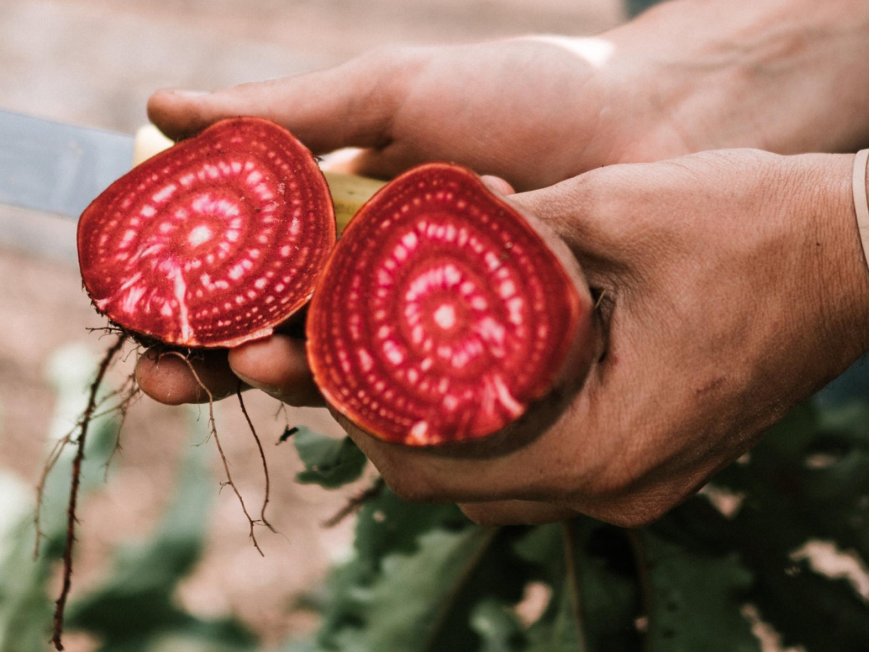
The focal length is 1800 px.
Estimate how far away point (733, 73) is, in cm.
63.0
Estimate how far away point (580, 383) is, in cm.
51.3
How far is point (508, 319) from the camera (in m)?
0.50
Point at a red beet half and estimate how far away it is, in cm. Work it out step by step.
Location: (444, 314)
Endpoints: (309, 359), (577, 272)
Span in the image = sqrt((577 - 309)^2 + (359 - 272)^2) = 282 px
Physical span: about 8.0 cm
Depth = focal length * physical span / span in the image = 1800 * 8.0 / 282 = 51.1 cm
